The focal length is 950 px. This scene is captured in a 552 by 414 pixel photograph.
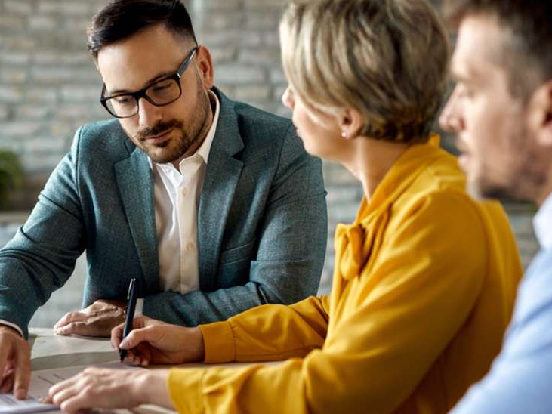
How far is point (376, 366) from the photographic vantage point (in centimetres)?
121

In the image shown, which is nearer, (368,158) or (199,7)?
(368,158)

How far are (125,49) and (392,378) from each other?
42.1 inches

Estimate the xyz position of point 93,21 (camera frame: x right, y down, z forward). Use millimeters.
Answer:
(-396, -402, 2063)

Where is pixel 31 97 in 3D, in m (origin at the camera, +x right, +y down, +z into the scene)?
(-1.43, -0.64, 5.53)

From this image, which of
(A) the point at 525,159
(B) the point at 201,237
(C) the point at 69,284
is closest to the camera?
(A) the point at 525,159

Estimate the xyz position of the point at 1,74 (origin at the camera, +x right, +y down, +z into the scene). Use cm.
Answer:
(-160, -77, 553)

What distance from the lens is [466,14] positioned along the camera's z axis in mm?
1059

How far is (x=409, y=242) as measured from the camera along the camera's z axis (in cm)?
126

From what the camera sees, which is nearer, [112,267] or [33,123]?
[112,267]

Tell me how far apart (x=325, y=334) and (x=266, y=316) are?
0.11 m

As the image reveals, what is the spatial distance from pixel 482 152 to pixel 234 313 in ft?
3.09

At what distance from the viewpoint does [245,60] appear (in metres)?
5.00

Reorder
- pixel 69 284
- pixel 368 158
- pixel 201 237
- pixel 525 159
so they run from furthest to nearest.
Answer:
pixel 69 284, pixel 201 237, pixel 368 158, pixel 525 159

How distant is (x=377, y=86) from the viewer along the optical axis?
1.36 meters

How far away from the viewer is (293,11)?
1.42m

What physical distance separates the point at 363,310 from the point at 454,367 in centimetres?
17

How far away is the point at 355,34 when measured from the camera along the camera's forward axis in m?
1.35

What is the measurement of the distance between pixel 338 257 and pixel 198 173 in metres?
0.77

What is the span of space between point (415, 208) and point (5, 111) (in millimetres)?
4635

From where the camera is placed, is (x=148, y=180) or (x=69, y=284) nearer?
(x=148, y=180)

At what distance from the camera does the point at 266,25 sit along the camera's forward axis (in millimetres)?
4992

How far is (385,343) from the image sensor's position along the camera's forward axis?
3.98ft
